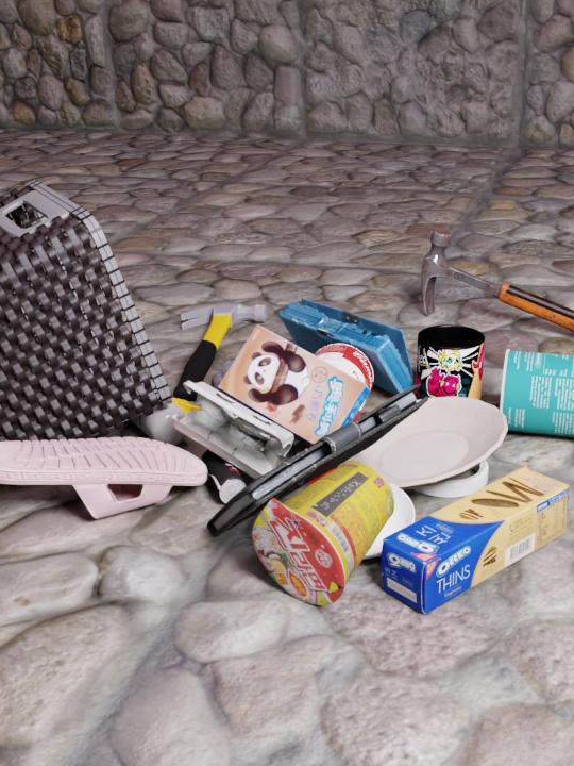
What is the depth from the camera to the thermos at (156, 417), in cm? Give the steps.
Edges: (108, 435), (182, 435)
Physical span parallel to the image plane ≈ 9.3 cm
Apparent span = 182 − 108 = 74 px
Focal length ≈ 980 px
Distance = focal length × physical span ÷ apparent span = 980 × 9.3 ÷ 74 = 123.2 cm
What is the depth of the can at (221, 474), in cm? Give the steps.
Edges: (206, 452), (231, 499)
Physical span parallel to the image plane ≈ 5.8 cm
Apparent span = √((231 − 206)² + (499 − 452)²) = 53 px
Distance = focal length × physical span ÷ apparent span = 980 × 5.8 ÷ 53 = 107.2 cm
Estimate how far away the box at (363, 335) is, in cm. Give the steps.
Edges: (278, 312), (414, 383)
Physical span parallel to the image plane ≈ 20.6 cm
Apparent span = √((414 − 278)² + (383 − 312)²) = 153 px
Distance = focal length × physical span ÷ apparent span = 980 × 20.6 ÷ 153 = 131.9 cm
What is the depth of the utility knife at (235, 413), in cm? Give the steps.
Edges: (173, 398), (293, 440)
Physical span parallel to the image plane ≈ 15.7 cm
Apparent span = √((293 − 173)² + (440 − 398)²) = 127 px
Distance = focal length × physical span ÷ apparent span = 980 × 15.7 ÷ 127 = 121.1 cm
